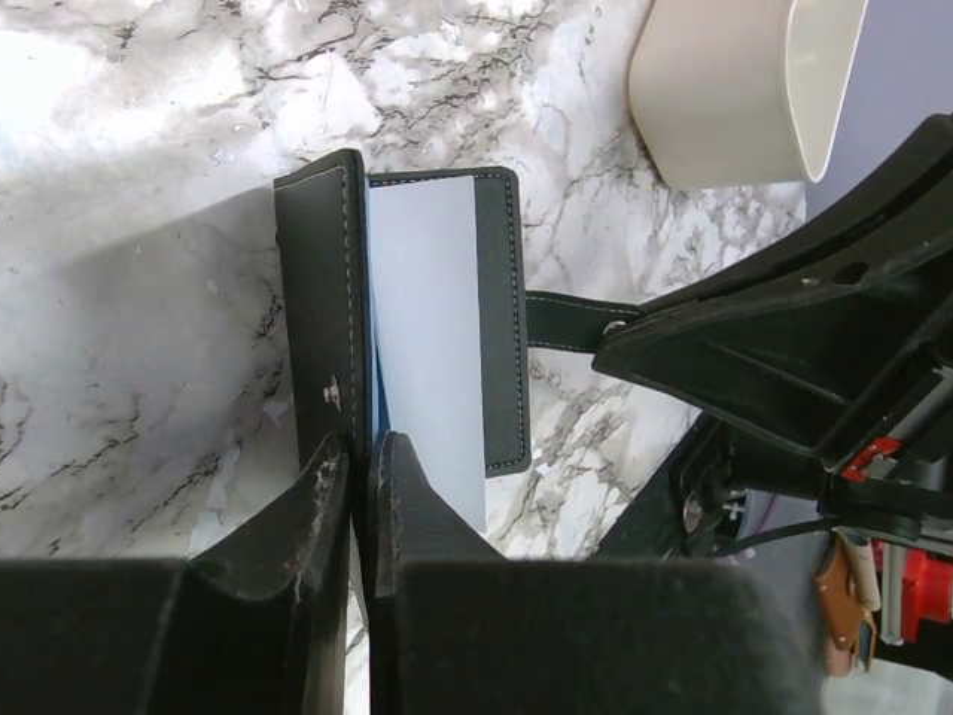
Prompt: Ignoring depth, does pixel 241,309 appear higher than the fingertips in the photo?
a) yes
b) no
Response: a) yes

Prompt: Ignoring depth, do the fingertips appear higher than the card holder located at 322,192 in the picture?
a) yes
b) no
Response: b) no

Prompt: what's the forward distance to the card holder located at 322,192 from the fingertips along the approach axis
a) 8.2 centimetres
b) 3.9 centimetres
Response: b) 3.9 centimetres

